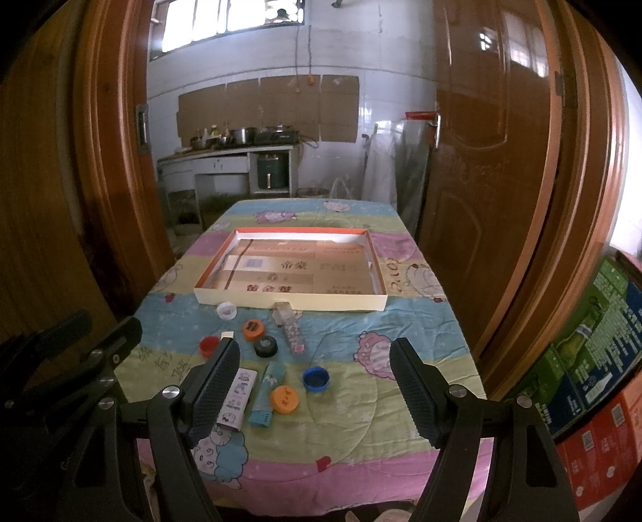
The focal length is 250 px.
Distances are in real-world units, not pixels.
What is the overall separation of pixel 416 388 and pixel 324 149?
7.584 feet

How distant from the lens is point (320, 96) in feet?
5.872

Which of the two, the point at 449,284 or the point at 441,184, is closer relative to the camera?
the point at 449,284

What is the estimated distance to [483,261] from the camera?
24.86 inches

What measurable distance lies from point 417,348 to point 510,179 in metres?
0.528

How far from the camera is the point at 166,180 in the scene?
1.789 m

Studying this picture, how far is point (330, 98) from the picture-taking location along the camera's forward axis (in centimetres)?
179.6

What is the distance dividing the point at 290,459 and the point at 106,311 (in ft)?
1.164

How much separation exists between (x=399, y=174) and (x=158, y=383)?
1.844 m

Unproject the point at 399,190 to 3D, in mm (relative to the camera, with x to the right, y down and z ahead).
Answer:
(615, -626, 1687)

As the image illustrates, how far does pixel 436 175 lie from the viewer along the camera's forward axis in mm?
1029

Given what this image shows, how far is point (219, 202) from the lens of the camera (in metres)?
2.089

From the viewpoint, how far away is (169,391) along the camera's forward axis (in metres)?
0.068

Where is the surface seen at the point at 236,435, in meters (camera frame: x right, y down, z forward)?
(-0.083, 0.166, 0.207)

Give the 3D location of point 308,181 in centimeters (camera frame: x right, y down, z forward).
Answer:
(-7.8, -88.0, 221.9)

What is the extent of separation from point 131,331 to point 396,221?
2.242ft

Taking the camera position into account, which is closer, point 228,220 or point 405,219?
point 228,220

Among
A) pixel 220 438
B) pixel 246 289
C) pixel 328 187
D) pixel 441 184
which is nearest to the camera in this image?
pixel 220 438

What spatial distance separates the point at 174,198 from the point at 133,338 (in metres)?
2.275

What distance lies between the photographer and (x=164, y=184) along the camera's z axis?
5.978ft

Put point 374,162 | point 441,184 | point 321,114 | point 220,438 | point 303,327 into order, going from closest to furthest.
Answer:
point 220,438, point 303,327, point 441,184, point 374,162, point 321,114

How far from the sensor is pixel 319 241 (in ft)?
1.784
